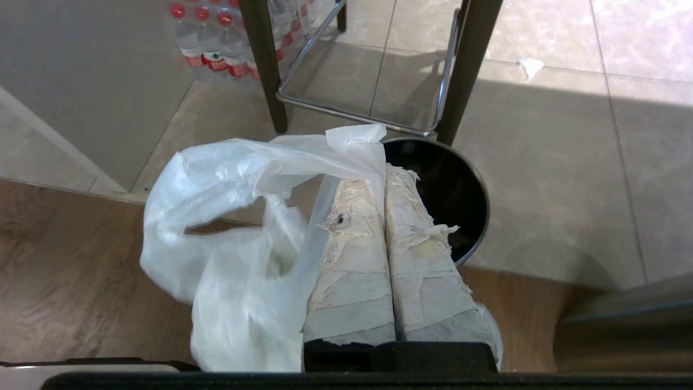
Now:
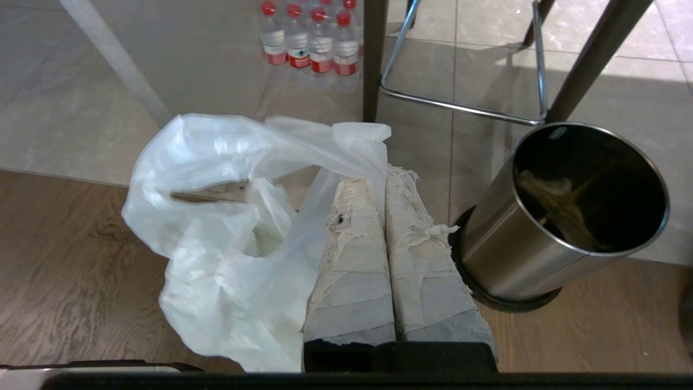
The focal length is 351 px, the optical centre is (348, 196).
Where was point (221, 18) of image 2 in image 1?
[113, 20]
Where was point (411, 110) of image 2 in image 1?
[327, 116]
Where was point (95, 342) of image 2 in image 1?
out of view
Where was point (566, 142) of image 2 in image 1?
[417, 157]
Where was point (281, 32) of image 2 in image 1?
[194, 35]
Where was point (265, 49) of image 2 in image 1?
[181, 51]
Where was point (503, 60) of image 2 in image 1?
[429, 68]
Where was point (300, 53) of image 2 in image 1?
[214, 56]
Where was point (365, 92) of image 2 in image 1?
[267, 97]
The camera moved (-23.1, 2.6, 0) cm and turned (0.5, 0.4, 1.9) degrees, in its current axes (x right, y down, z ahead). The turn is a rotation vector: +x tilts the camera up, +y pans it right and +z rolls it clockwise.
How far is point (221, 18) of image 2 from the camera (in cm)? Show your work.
In image 1: (113, 20)
Lens distortion: small
With the camera's turn undone = (113, 20) rotated by (-0.5, -0.4, -1.9) degrees = (105, 31)
Parallax in x = 105 - 221 = -116 px
Pixels from centre = 105 - 348 = -243 px
Depth = (focal length · move right - pixels from centre · move ahead) / parallax = (351 · (-23.1) - (-243) · 0) / (-116) = (-8108.1 - 0) / (-116) = -8108.1 / (-116) = 69.9 cm
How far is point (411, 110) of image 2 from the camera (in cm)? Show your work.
In image 1: (327, 116)
Lens distortion: small
With the camera's turn undone = (327, 116) rotated by (-0.5, -0.4, -1.9) degrees = (322, 120)
Parallax in x = 322 - 411 = -89 px
Pixels from centre = 322 - 348 = -26 px
Depth = (focal length · move right - pixels from centre · move ahead) / parallax = (351 · (-23.1) - (-26) · 0) / (-89) = (-8108.1 - 0) / (-89) = -8108.1 / (-89) = 91.1 cm
